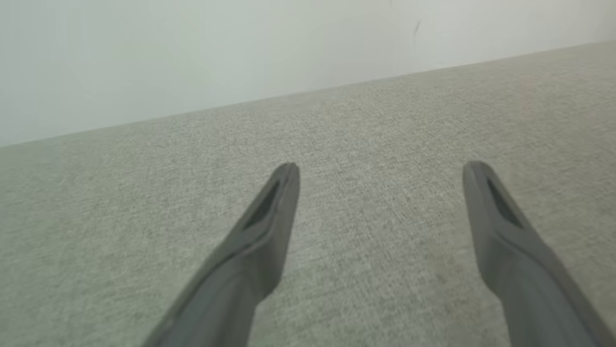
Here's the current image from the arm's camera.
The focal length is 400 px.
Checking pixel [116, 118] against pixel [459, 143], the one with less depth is pixel [459, 143].
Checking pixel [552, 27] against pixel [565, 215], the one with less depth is pixel [565, 215].
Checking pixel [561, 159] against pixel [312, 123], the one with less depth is pixel [561, 159].
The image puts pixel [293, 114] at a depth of 231mm.
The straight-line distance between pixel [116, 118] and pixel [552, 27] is 568mm.
